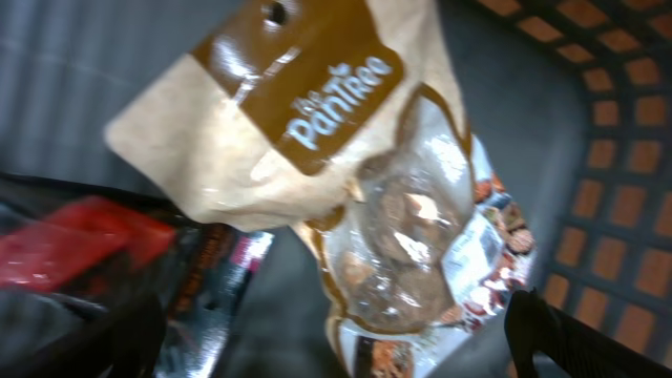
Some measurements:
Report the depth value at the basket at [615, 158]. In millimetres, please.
218 millimetres.
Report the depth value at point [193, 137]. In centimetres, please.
12.9 centimetres.
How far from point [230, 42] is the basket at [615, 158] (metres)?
0.241 metres.
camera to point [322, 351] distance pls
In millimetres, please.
198 millimetres.
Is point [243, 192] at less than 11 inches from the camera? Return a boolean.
True
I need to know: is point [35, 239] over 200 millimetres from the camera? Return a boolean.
False
